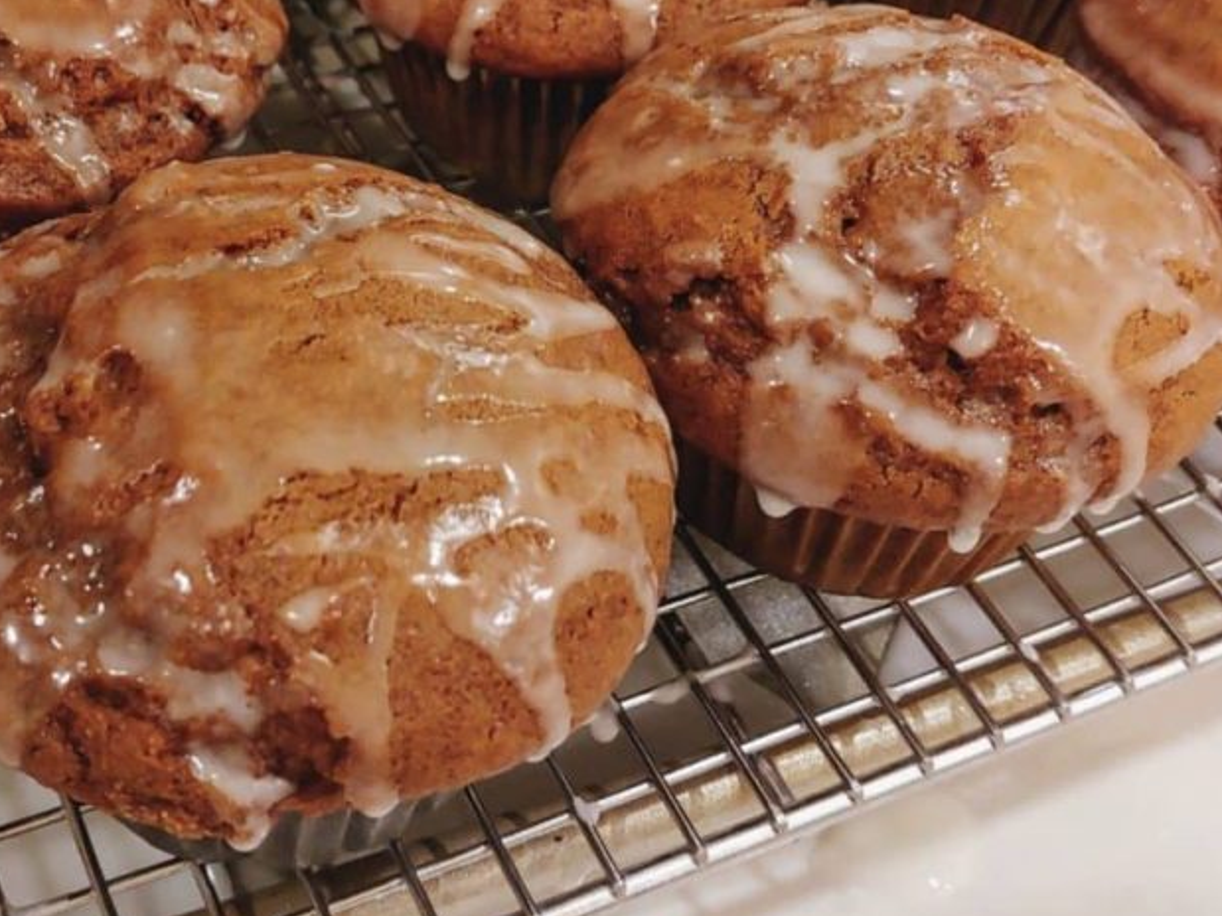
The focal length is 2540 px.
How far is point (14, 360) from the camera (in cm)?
27.7
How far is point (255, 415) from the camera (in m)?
0.261
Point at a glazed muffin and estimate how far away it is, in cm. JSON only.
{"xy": [267, 500], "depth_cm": 25.8}
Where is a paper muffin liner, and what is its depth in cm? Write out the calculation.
Location: (828, 539)
Edge pixels: (678, 500), (997, 563)
Span in pixels = sqrt((997 - 678)^2 + (563 - 500)^2) = 325 px
Physical span: about 3.9 cm
Distance = focal length * physical span / span in pixels = 2540 * 3.9 / 325 = 30.5 cm
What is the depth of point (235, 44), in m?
0.338
